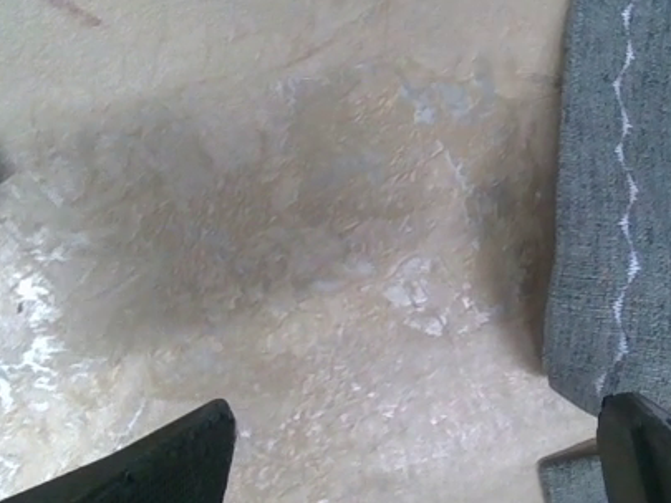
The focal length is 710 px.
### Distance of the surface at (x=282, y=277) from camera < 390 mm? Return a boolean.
true

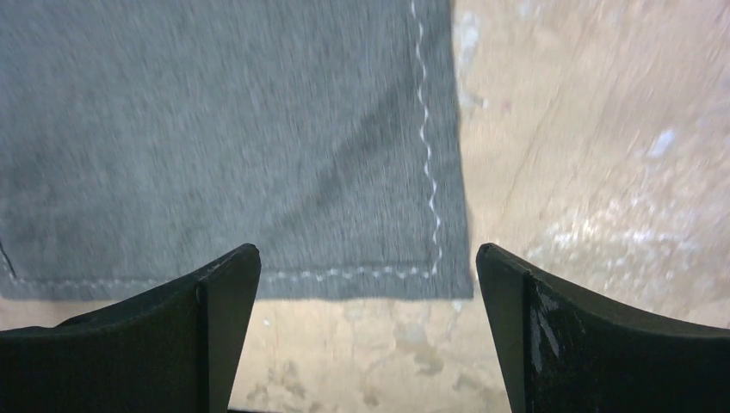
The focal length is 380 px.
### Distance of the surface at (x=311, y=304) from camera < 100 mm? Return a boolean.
false

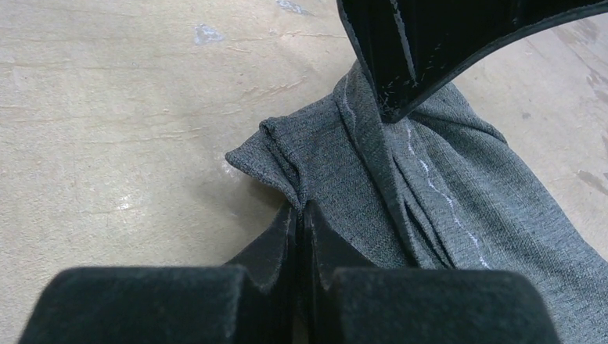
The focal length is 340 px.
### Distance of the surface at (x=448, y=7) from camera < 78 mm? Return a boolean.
false

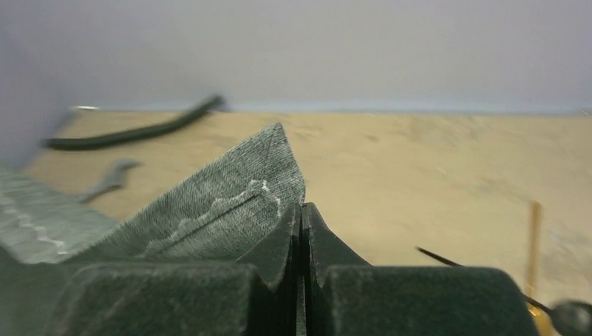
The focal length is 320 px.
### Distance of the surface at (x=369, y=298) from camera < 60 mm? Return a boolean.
true

